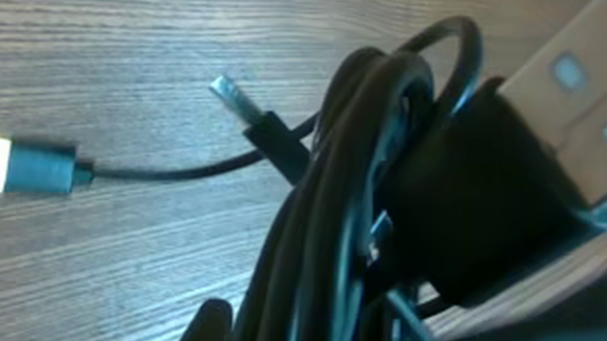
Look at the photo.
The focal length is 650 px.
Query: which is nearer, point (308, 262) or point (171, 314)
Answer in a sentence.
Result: That would be point (308, 262).
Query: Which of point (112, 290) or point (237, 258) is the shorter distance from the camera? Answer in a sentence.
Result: Point (112, 290) is closer to the camera.
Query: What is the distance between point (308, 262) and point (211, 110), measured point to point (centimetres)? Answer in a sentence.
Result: My estimate is 23.4 cm.
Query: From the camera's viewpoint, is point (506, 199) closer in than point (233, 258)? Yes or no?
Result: Yes
